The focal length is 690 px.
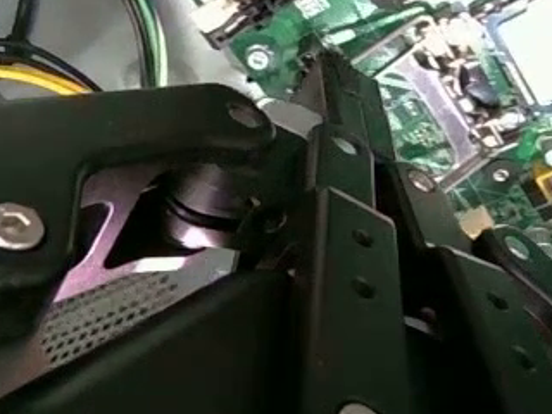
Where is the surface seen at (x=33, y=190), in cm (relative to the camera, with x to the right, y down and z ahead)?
(-2.8, -0.2, 8.0)

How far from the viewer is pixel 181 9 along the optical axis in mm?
205

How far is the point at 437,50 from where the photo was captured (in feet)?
0.64

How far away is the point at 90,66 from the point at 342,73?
104mm

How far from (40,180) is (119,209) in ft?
0.07

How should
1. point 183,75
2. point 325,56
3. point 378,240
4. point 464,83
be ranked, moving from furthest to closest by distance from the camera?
1. point 183,75
2. point 464,83
3. point 325,56
4. point 378,240

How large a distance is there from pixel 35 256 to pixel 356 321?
3.6cm

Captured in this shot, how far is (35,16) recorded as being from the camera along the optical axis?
21.4 centimetres

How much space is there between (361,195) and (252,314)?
3.6cm

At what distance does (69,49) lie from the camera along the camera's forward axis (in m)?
0.22

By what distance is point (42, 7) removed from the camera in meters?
0.21

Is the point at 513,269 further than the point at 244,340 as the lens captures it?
Yes

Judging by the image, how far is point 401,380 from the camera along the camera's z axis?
0.07 m

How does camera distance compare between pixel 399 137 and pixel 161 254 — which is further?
pixel 399 137

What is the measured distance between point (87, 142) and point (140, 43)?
11.1 cm

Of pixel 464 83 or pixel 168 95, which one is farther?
pixel 464 83

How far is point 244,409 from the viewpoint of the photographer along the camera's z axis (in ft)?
0.23

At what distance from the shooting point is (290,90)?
0.21m

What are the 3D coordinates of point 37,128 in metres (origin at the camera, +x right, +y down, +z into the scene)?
(-0.031, -0.010, 0.089)

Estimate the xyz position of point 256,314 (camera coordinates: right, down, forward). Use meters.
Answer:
(-0.002, 0.013, 0.084)

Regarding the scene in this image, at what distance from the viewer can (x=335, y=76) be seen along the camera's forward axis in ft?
0.50

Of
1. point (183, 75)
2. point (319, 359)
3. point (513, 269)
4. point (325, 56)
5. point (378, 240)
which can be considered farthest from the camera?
point (183, 75)
